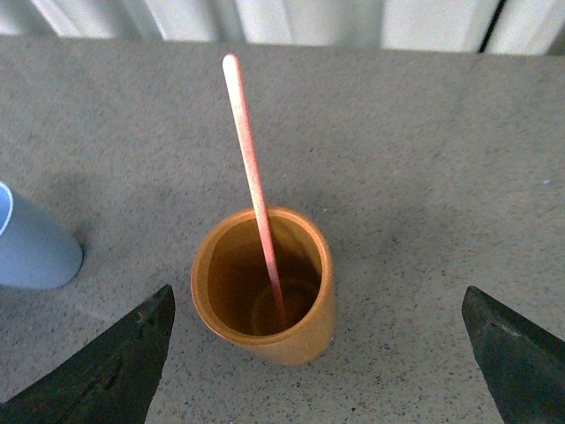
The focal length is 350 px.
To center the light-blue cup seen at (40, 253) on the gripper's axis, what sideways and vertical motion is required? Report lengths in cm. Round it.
22 centimeters to the left, 11 centimeters down
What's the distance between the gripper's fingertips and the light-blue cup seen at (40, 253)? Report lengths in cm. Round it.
About 30 centimeters
